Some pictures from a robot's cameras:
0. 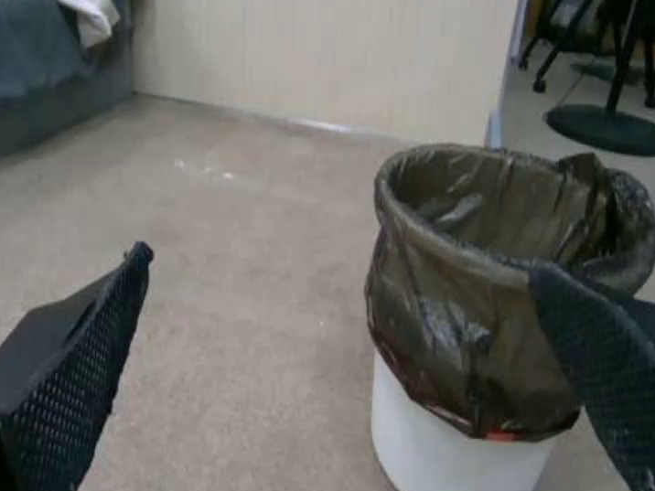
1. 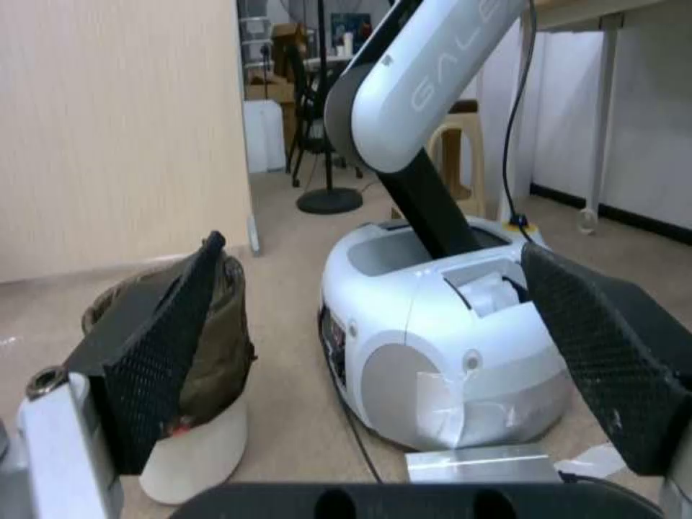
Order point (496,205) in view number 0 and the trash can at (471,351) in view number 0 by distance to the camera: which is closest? The trash can at (471,351) in view number 0.
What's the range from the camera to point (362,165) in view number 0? 1.23 m.
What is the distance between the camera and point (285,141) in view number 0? 1.30 m.
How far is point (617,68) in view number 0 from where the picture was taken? 1.69 m.
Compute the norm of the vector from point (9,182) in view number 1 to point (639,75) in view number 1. 2.52 m.
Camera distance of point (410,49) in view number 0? 1.34 m.
